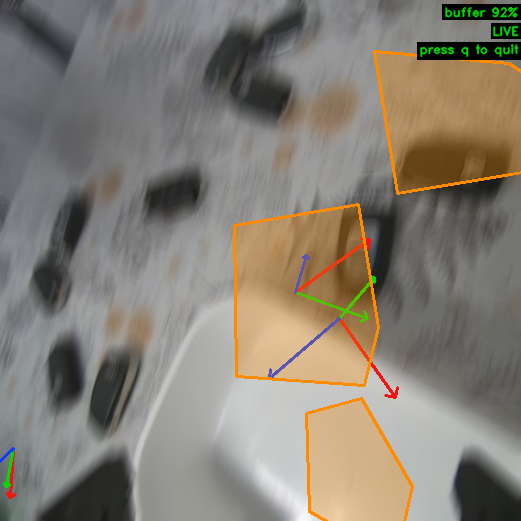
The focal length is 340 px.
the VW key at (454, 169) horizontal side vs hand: right
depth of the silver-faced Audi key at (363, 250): 9.4 inches
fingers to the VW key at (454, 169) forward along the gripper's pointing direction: 6.5 inches
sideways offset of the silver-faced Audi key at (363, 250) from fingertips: 2.0 inches to the right
